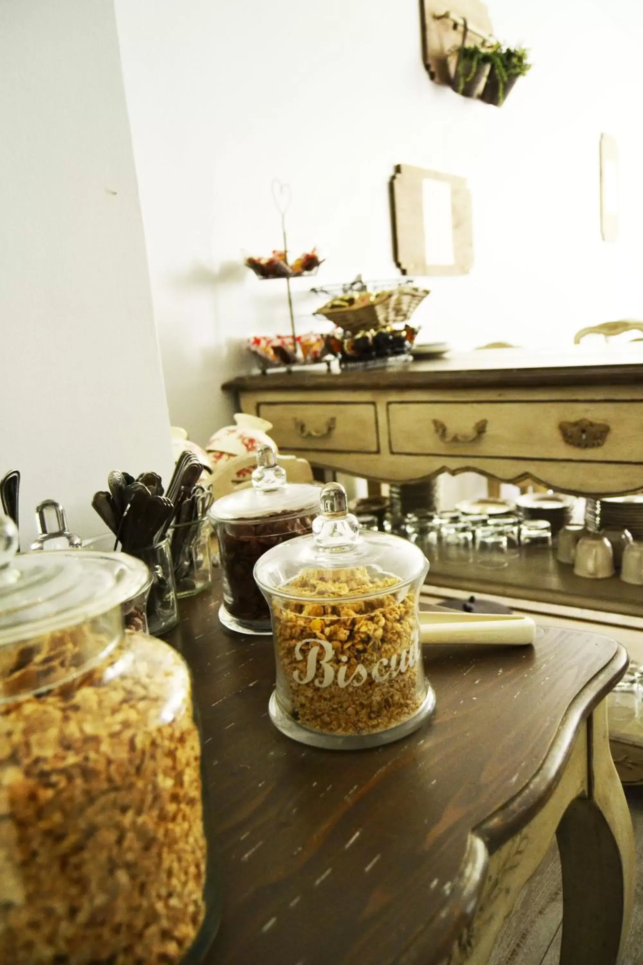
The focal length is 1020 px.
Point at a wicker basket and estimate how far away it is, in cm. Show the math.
Location: (376, 311)
Opposite edges: (315, 314), (428, 293)
Size in the image = √((428 − 315)² + (314 − 293)²) = 115 px
Actual size ≈ 28.2 cm
Depth = focal length × actual size ÷ size in the image = 1020 × 28.2 ÷ 115 = 250.1 cm
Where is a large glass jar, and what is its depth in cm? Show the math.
Location: (345, 633)
Opposite edges: (331, 482), (357, 747)
Size in the image = √((357 − 331)² + (747 − 482)²) = 266 px
Actual size ≈ 23.6 cm
Depth = focal length × actual size ÷ size in the image = 1020 × 23.6 ÷ 266 = 90.5 cm
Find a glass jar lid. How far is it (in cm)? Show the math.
Location: (339, 556)
Opposite edges: (257, 562), (422, 554)
Size in the image = √((422 − 257)² + (562 − 554)²) = 165 px
Actual size ≈ 15.1 cm
Depth = focal length × actual size ÷ size in the image = 1020 × 15.1 ÷ 165 = 93.3 cm
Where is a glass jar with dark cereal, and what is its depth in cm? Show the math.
Location: (257, 537)
Opposite edges: (231, 629), (274, 452)
Size in the image = √((274 − 231)² + (629 − 452)²) = 182 px
Actual size ≈ 20.4 cm
Depth = focal length × actual size ÷ size in the image = 1020 × 20.4 ÷ 182 = 114.3 cm
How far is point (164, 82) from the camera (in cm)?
238.1
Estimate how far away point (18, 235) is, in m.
1.154
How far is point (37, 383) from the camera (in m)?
1.192
